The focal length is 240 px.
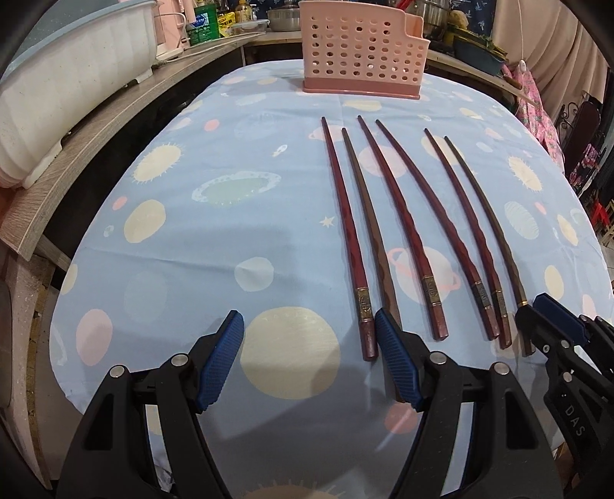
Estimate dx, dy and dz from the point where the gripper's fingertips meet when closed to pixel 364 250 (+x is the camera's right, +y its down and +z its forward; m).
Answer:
(0.036, -0.034, 0.016)

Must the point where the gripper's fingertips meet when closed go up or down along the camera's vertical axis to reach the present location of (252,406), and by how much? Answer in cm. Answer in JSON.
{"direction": "down", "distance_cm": 4.6}

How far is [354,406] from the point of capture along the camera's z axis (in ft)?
0.322

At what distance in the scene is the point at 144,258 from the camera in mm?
148

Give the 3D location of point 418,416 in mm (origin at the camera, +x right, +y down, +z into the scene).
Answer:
(58, 88, 91)

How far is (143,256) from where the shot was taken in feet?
0.490

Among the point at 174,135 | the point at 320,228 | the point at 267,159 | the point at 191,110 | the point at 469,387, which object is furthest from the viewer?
the point at 191,110

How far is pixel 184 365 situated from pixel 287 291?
0.247 ft

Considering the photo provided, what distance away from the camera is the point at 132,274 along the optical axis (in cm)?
14.1

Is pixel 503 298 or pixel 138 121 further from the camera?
pixel 138 121

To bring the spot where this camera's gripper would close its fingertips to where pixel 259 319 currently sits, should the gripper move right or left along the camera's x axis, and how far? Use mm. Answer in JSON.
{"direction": "left", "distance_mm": 27}

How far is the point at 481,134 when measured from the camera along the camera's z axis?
0.234 m

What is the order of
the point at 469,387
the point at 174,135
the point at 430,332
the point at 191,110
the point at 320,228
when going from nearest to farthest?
1. the point at 469,387
2. the point at 430,332
3. the point at 320,228
4. the point at 174,135
5. the point at 191,110

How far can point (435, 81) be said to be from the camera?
1.182 feet

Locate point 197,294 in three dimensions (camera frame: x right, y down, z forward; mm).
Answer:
(-68, 28, 134)

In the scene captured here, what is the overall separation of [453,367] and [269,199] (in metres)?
0.155

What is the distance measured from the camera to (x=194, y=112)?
0.274 metres

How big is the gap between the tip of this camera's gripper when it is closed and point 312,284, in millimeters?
16

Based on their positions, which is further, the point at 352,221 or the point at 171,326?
the point at 352,221

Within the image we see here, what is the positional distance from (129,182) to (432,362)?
30.0 centimetres

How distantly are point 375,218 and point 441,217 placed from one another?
0.178ft

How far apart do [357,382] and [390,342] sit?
3.1 cm

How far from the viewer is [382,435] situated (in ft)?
0.289

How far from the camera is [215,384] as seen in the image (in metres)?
0.074

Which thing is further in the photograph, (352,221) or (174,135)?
(174,135)

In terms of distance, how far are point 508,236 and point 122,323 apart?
0.308m

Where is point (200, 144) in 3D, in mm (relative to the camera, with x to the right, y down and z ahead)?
(-118, -115, 222)
